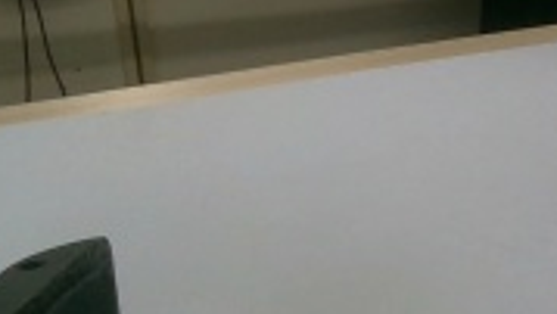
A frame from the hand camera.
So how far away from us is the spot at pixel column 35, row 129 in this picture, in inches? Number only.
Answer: 16.2
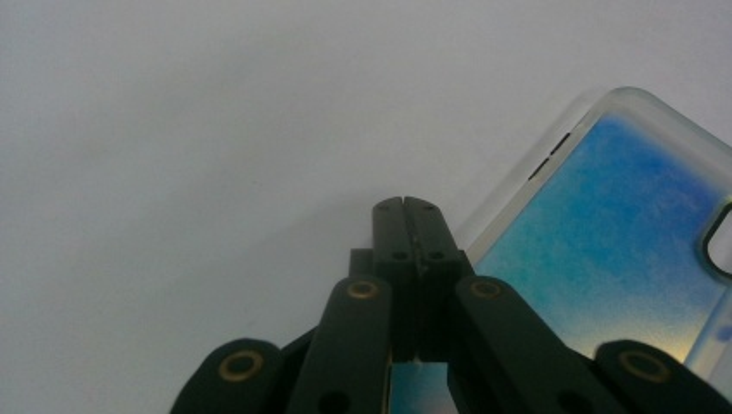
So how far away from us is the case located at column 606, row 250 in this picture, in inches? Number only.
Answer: 4.6
